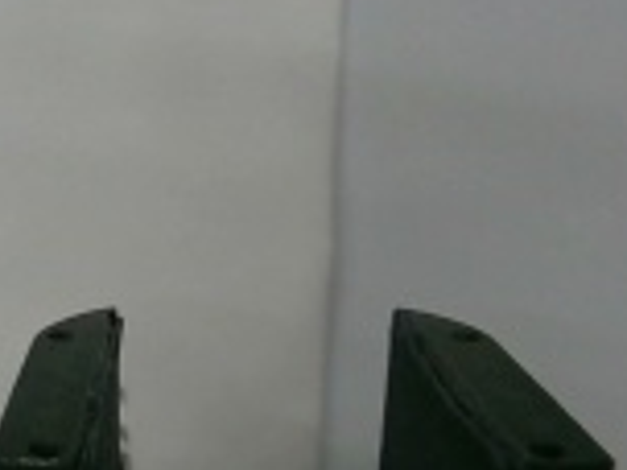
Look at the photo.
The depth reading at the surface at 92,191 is 14.5 cm.
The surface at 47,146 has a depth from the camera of 14.9 cm.
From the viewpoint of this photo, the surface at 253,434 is 12.6 cm away.
